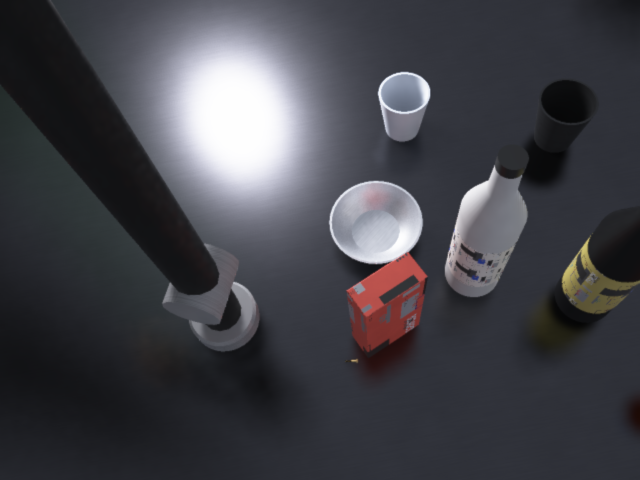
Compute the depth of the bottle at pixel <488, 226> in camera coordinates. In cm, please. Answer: The image puts the bottle at pixel <488, 226> at a depth of 68.8 centimetres.
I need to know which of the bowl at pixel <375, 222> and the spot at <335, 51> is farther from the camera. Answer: In terms of distance to the camera, between the bowl at pixel <375, 222> and the spot at <335, 51> the larger belongs to the spot at <335, 51>.
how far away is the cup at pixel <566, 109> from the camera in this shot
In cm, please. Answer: From where the picture was taken, the cup at pixel <566, 109> is about 94.5 centimetres away.
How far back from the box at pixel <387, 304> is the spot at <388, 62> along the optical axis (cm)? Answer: The difference in camera distance, the spot at <388, 62> minus the box at pixel <387, 304>, is 36.8 centimetres.
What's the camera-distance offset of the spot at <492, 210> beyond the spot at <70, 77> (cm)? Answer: The distance from the camera to the spot at <492, 210> minus the distance to the spot at <70, 77> comes out to 28.0 centimetres.
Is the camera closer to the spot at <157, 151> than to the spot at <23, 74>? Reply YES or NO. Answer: NO
